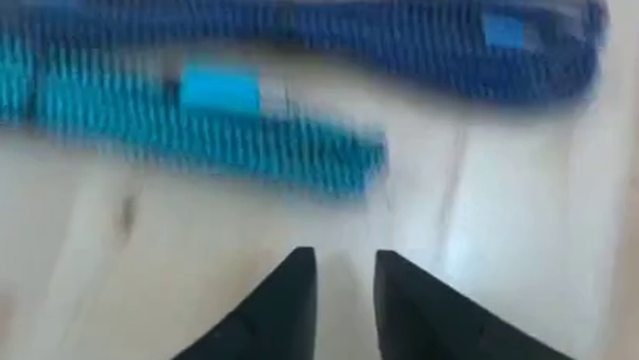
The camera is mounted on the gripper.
Prompt: How far back from the lens is the surface at (433, 359) in meters?
Response: 0.072

Prompt: How far back from the lens is the surface at (210, 111) in meters?
Response: 0.114

Prompt: How far back from the lens is the surface at (187, 171) in meters?
Response: 0.124

Prompt: How far back from the lens is the surface at (194, 238) in meters?
Response: 0.121

Prompt: How far back from the lens is the surface at (414, 226) in meters?
Response: 0.126

Prompt: How far back from the lens is the surface at (7, 28) in meters?
Response: 0.115

Prompt: Give me the depth of the surface at (595, 346). (in meters)
Response: 0.125

Prompt: Find the real distance, not the image one, between the surface at (210, 111) and the surface at (433, 359). (in meters)
Response: 0.071

